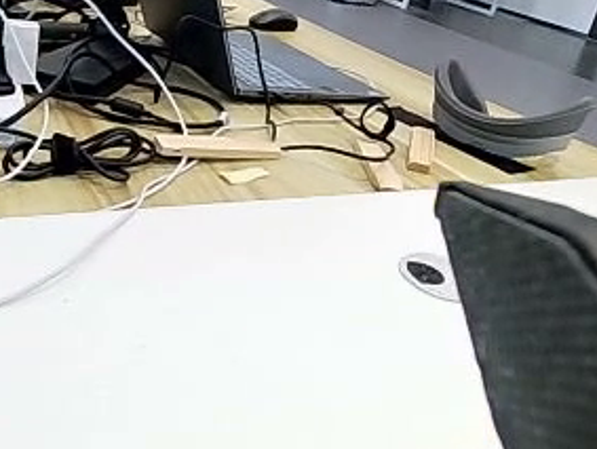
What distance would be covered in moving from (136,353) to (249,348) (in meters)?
0.065

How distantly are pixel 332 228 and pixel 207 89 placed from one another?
14.09 inches

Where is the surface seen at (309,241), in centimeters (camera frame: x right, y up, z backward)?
(0.7, -1.2, -49.2)

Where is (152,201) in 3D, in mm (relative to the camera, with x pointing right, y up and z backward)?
(-119, 19, -510)

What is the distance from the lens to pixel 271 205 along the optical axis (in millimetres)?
529

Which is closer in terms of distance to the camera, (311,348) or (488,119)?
(311,348)

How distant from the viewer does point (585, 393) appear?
7.0 centimetres

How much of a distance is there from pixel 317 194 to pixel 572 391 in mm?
521

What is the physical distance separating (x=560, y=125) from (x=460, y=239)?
2.340ft

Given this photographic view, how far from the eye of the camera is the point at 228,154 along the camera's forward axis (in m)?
0.614

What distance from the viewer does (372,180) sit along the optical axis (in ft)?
2.113

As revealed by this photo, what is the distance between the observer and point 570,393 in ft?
0.237

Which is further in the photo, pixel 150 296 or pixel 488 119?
pixel 488 119

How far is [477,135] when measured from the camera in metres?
0.783

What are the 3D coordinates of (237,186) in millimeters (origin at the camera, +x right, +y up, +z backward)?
(-55, 35, -569)

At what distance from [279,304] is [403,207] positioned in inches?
8.50

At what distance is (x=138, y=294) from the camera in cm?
38.4

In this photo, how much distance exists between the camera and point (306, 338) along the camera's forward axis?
0.388 metres

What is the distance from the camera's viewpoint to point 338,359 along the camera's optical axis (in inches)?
14.85

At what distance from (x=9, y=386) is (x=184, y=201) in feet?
0.822
